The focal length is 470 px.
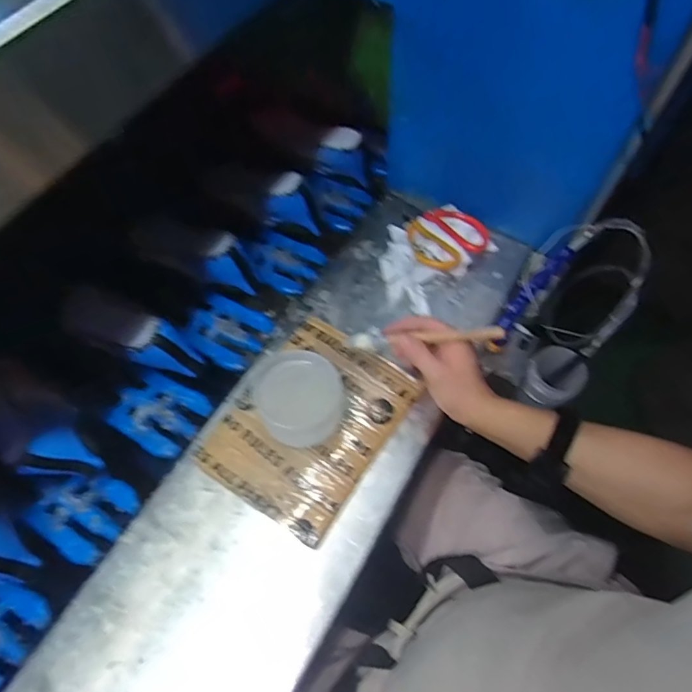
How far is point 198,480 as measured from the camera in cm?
52.9

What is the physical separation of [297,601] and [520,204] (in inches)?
23.12

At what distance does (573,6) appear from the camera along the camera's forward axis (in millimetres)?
463

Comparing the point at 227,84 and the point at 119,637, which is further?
the point at 227,84

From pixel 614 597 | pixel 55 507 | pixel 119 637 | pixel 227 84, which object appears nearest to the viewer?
pixel 614 597

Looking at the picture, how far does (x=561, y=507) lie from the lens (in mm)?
493

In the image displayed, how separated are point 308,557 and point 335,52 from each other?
0.666 metres

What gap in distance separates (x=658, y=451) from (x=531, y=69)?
42.9 cm

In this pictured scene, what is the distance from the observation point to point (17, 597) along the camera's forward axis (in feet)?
1.707

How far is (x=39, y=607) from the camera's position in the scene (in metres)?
0.511

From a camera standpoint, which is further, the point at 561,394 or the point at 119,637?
the point at 561,394

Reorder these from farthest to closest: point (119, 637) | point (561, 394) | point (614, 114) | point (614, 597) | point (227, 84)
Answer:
point (227, 84)
point (561, 394)
point (614, 114)
point (119, 637)
point (614, 597)

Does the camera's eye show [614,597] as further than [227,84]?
No

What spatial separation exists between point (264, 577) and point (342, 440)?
0.168 m

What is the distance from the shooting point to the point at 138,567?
487 mm

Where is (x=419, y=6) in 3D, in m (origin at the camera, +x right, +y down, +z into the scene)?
(0.083, -0.379, 0.553)

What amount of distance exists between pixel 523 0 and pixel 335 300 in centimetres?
37.9

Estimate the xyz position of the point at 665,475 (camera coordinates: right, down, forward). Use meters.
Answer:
(0.286, 0.116, 0.403)

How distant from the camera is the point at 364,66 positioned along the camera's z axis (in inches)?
26.72

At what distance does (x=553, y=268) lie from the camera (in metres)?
0.563

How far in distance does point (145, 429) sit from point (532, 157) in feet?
1.992

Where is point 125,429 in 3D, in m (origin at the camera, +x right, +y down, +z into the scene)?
(-0.284, 0.109, 0.603)

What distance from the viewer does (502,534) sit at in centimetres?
59.2
